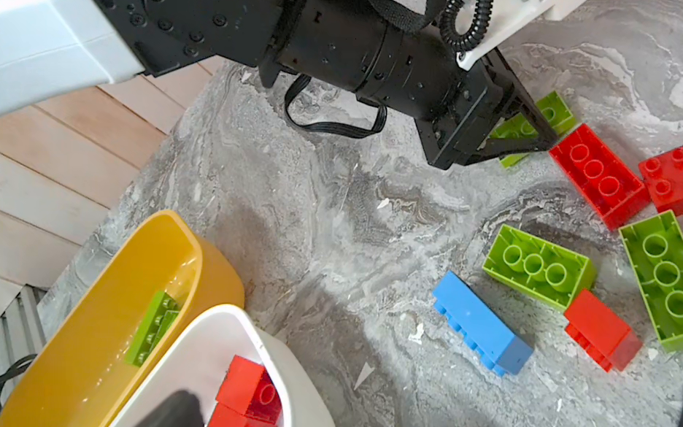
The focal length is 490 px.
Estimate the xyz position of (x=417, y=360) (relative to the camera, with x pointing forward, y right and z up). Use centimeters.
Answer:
(35.4, 5.5, -9.3)

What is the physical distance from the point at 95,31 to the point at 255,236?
1.045 feet

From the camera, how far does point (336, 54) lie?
26.4 centimetres

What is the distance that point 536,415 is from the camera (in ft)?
0.939

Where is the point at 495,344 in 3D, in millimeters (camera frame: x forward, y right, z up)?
(287, 91, -70)

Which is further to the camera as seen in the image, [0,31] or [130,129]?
[130,129]

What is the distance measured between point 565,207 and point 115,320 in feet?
1.558

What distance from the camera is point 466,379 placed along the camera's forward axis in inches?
12.75

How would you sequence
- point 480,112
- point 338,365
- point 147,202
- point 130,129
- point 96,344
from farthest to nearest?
point 130,129
point 147,202
point 96,344
point 338,365
point 480,112

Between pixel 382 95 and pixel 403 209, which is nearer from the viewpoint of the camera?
pixel 382 95

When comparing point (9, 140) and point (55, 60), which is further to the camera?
point (9, 140)

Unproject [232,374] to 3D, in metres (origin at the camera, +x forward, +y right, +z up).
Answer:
(0.421, -0.077, -0.110)

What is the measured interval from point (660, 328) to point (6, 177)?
83.2 cm

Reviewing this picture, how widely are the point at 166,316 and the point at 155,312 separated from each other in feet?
0.044

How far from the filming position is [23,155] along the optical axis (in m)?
0.784

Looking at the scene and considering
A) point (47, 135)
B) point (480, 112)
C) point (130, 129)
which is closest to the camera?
point (480, 112)

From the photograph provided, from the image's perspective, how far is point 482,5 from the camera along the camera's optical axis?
0.814 feet

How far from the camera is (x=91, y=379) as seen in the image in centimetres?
59.0

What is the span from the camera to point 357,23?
0.853 feet

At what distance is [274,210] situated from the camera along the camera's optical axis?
0.540m

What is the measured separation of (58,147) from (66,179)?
47mm

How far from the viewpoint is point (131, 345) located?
0.556 m

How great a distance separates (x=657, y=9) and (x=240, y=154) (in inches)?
19.05
